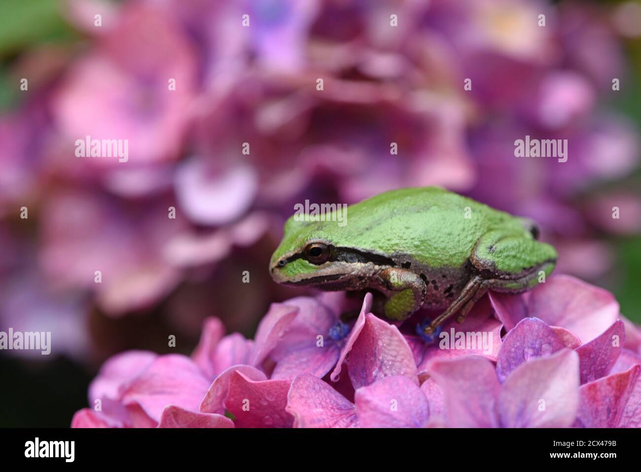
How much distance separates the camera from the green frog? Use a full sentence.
In camera coordinates, the green frog has a depth of 13.6 cm.
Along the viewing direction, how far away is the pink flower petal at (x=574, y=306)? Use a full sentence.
Looking through the camera, the pink flower petal at (x=574, y=306) is about 13.8 cm away.
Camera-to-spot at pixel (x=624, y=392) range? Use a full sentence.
The spot at pixel (x=624, y=392) lies at roughly 12.0 cm from the camera.
